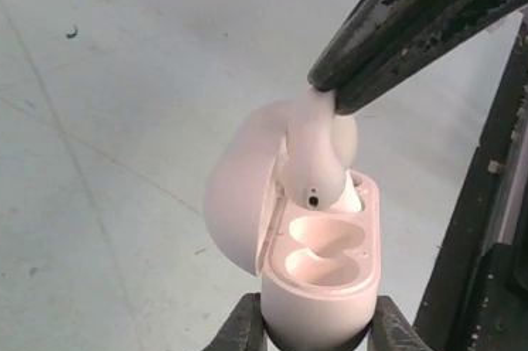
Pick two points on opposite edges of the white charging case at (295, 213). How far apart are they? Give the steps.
Actual span ≈ 5.0 cm
Endpoints: (243, 124), (365, 332)
Span in the image = √((365 − 243)² + (332 − 124)²) = 241 px
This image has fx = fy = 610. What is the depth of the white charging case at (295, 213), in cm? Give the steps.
Distance = focal length × actual span ÷ span in the image = 610 × 5.0 ÷ 241 = 12.7 cm
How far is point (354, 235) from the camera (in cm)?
13.3
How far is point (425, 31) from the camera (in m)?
0.100
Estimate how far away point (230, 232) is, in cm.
11.6
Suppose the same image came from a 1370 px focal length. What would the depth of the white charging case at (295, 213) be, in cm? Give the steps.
Distance = focal length × actual span ÷ span in the image = 1370 × 5.0 ÷ 241 = 28.4 cm
